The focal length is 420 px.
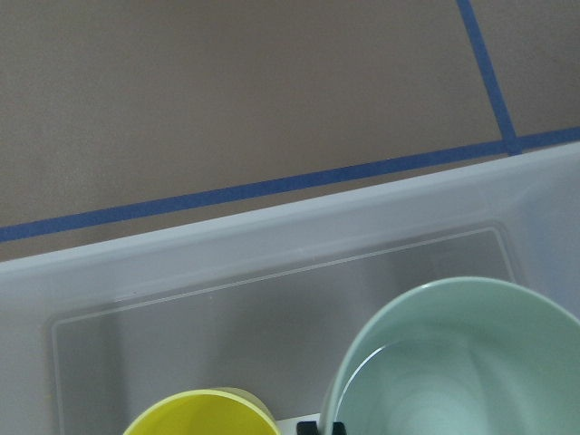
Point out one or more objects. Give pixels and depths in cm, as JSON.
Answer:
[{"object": "mint-green bowl", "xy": [453, 363], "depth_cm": 21.5}, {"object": "yellow cup", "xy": [204, 416], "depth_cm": 23.7}]

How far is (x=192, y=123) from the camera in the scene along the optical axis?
0.970ft

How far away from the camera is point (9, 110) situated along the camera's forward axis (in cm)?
29.7

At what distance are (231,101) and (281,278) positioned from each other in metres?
0.131

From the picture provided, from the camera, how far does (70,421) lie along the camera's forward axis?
9.79 inches

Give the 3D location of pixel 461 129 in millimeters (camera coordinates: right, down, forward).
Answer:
(121, -64, 296)

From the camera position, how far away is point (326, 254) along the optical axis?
27.1cm

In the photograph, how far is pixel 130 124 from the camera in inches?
11.61

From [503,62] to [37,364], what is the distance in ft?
1.232

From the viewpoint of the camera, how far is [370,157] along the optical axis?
291mm

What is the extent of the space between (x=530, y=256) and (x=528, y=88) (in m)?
0.124

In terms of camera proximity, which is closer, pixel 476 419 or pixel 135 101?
pixel 476 419

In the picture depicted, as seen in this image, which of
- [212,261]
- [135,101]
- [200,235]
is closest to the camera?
[200,235]

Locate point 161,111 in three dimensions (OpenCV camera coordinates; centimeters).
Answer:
(-9.1, -7.6, 29.7)

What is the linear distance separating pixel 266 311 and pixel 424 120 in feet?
0.564

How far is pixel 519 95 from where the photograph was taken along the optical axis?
0.993 feet

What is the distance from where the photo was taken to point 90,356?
257 millimetres
